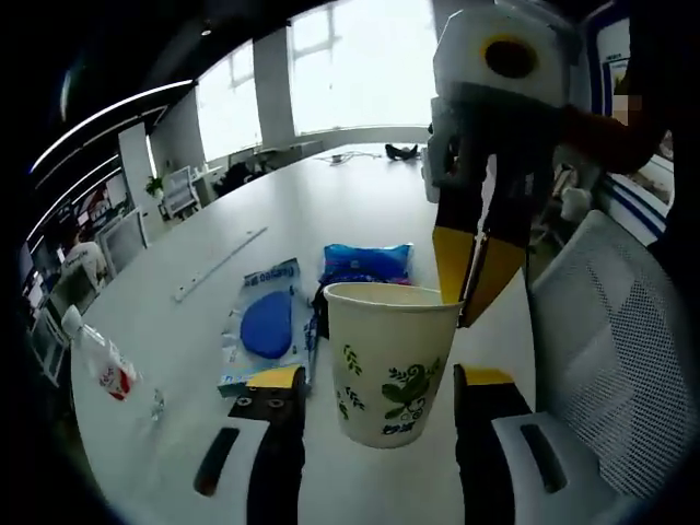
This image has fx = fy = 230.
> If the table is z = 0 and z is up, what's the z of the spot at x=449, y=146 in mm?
209 mm
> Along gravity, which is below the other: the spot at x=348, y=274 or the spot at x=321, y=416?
the spot at x=321, y=416
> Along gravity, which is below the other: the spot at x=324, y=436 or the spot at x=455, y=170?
the spot at x=324, y=436
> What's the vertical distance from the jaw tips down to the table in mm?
110 mm
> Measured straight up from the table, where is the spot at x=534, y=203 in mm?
188 mm
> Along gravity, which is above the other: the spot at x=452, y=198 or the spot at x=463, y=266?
the spot at x=452, y=198
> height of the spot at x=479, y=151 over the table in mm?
209 mm
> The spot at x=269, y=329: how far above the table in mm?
15 mm
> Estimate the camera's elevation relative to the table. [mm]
226 mm
